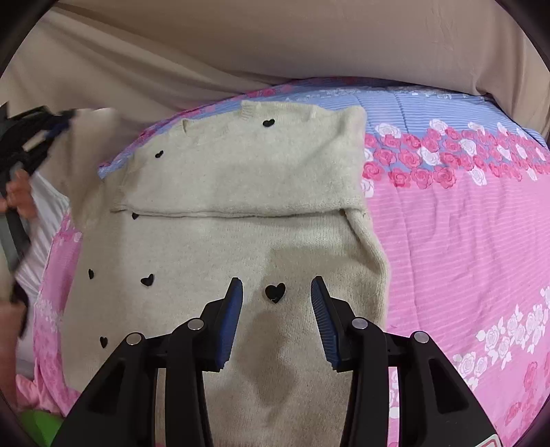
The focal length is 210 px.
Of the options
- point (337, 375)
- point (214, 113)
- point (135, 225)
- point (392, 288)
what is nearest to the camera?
point (337, 375)

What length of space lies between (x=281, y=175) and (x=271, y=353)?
19.2 cm

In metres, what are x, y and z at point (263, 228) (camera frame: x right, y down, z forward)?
(-0.013, -0.002, 0.218)

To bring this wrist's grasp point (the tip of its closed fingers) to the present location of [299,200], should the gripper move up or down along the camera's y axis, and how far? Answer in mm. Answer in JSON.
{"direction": "up", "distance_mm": 69}

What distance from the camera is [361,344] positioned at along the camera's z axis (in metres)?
0.066

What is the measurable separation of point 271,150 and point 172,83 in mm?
350

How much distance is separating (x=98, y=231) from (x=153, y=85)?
0.362 m

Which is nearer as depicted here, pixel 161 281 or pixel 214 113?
pixel 161 281

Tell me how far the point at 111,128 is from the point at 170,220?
48.5cm

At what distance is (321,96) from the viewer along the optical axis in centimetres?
34.7

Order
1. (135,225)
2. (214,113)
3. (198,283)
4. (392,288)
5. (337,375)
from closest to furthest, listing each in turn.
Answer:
(337,375)
(392,288)
(198,283)
(135,225)
(214,113)

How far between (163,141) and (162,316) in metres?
0.348

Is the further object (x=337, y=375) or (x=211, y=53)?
(x=211, y=53)

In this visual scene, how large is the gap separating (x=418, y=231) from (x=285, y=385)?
0.191 m

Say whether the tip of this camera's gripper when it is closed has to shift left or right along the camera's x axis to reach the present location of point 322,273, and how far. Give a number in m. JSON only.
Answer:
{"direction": "right", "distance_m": 0.039}

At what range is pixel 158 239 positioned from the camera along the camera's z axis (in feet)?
0.821

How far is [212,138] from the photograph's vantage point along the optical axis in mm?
327

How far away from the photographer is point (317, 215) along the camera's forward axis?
0.688 feet

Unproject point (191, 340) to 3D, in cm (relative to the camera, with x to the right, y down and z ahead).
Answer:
(-3.2, 4.1, 6.7)

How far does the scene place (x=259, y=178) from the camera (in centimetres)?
25.4

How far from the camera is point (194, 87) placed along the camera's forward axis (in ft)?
1.296

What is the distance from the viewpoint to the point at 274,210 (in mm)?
224

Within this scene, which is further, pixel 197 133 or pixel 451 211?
pixel 197 133

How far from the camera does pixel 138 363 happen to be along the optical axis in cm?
5.1

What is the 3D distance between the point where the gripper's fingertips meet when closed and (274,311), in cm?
5.5

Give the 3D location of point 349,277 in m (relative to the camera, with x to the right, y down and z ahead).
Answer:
(0.062, 0.041, 0.172)

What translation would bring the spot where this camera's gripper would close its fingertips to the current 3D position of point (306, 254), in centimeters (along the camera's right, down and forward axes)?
(2.6, -1.5, 6.3)
